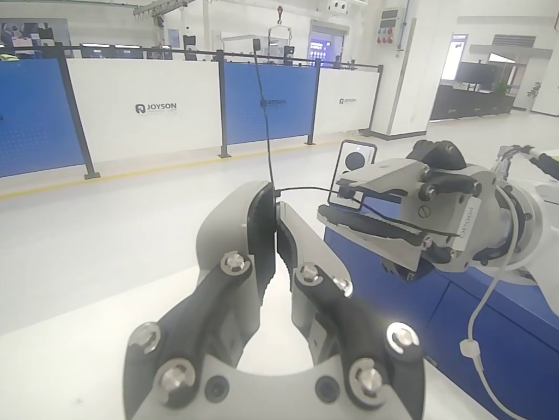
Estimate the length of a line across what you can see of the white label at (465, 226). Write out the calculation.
Actual size: about 4.5 cm
Endpoints: (457, 250), (476, 197)
Apparent size = sqrt((476 - 457)^2 + (250 - 197)^2) = 56 px
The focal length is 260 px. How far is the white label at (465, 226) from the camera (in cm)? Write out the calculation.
Depth = focal length * actual size / apparent size = 260 * 4.5 / 56 = 20.9 cm
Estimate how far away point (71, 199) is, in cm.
218.6
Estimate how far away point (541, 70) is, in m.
4.911
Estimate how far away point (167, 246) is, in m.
1.732
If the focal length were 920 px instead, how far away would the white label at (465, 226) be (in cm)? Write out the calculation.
Depth = focal length * actual size / apparent size = 920 * 4.5 / 56 = 73.9 cm
